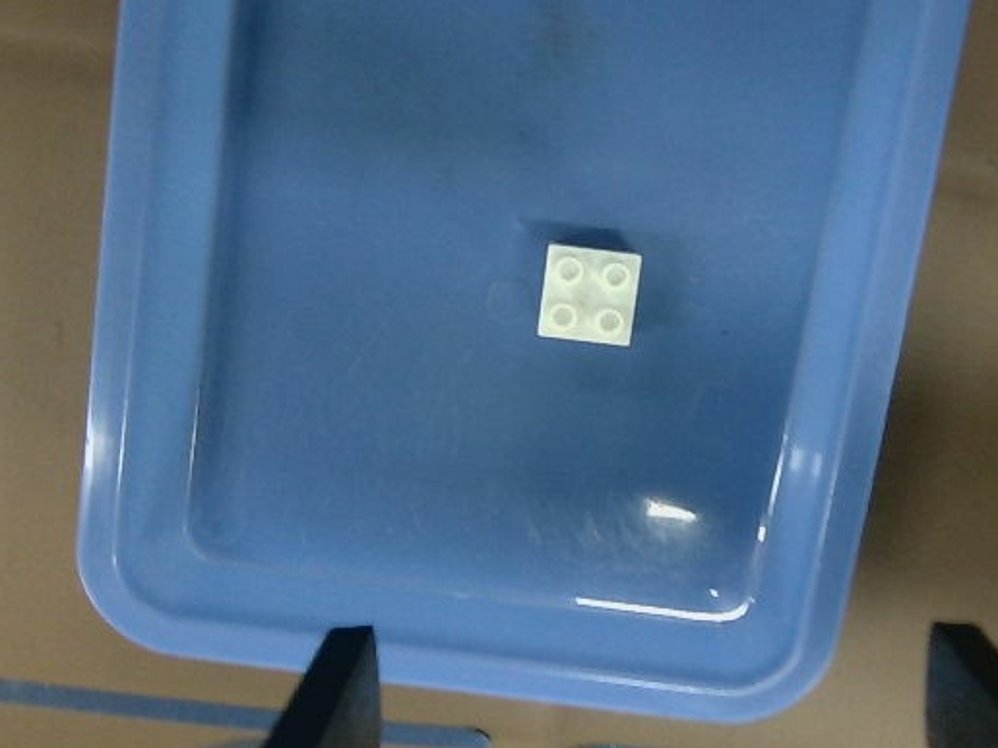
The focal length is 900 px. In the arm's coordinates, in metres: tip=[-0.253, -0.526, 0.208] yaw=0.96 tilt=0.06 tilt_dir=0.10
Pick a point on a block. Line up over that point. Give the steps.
Block: pixel (588, 305)
Going straight down, the gripper lands at: (595, 376)
Gap right in the image: about -0.003 m
Gap up in the image: about 0.031 m
Image right, in the arm's axes = (cos(yaw), sin(yaw)) = (cos(0.96), sin(0.96)) = (0.574, 0.819)
Image up, in the arm's axes = (-sin(yaw), cos(yaw)) = (-0.819, 0.574)
Move = gap right * image right + gap up * image up = -0.003 * (0.574, 0.819) + 0.031 * (-0.819, 0.574) = (-0.027, 0.015) m
Goal = tip + move = (-0.253, -0.526) + (-0.027, 0.015) = (-0.280, -0.511) m
Distance to move = sqrt((-0.027)^2 + 0.015^2) = 0.031 m
Lined up before the move (within 0.02 m)? 0.031 >= 0.02, so no
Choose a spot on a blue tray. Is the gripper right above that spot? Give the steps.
Blue tray: pixel (411, 66)
Going straight down, the gripper lands at: (595, 376)
Gap right in the image: about -0.070 m
Gap up in the image: about 0.122 m
Image right, in the arm's axes = (cos(yaw), sin(yaw)) = (cos(0.96), sin(0.96)) = (0.574, 0.819)
Image up, in the arm's axes = (-sin(yaw), cos(yaw)) = (-0.819, 0.574)
Move = gap right * image right + gap up * image up = -0.070 * (0.574, 0.819) + 0.122 * (-0.819, 0.574) = (-0.140, 0.013) m
Goal = tip + move = (-0.253, -0.526) + (-0.140, 0.013) = (-0.393, -0.513) m
Distance to move = sqrt((-0.140)^2 + 0.013^2) = 0.141 m
Lined up (within 0.02 m)? 0.141 >= 0.02, so no
